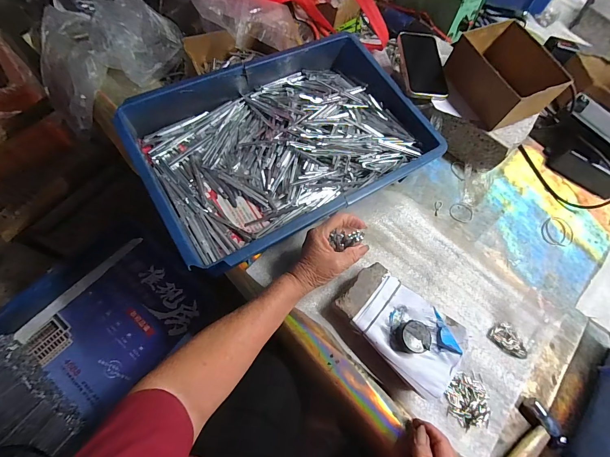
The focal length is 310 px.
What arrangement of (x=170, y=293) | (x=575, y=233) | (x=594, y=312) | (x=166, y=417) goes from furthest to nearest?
(x=170, y=293) → (x=575, y=233) → (x=594, y=312) → (x=166, y=417)

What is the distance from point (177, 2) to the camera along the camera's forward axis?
22.05 inches

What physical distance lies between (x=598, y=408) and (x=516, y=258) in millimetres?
219

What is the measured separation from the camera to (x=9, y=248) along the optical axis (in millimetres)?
864

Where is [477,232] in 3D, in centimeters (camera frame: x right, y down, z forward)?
(29.1, 0.7, 52.2)

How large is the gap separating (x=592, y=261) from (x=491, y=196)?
0.198 m

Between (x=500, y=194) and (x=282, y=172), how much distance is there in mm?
396

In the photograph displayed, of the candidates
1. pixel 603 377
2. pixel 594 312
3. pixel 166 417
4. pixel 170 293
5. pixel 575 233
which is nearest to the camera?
pixel 166 417

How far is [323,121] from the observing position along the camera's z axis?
512 mm

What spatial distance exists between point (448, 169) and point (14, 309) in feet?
2.689

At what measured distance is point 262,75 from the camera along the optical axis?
20.48 inches

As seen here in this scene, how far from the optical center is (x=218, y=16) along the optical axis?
0.487 meters

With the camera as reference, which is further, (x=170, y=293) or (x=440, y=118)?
(x=170, y=293)

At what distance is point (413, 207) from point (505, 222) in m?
0.180

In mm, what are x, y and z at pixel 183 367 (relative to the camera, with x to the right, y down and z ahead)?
(-120, 137, 304)

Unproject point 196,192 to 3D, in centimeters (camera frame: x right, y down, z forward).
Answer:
(-16.2, -5.4, 46.2)

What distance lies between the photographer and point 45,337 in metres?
0.589

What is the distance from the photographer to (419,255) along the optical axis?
48.8 centimetres

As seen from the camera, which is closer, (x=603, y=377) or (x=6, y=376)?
(x=603, y=377)

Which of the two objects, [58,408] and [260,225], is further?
[58,408]

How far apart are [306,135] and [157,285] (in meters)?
0.451

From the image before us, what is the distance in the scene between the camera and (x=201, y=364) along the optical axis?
308 millimetres

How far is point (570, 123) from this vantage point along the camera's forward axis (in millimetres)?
601
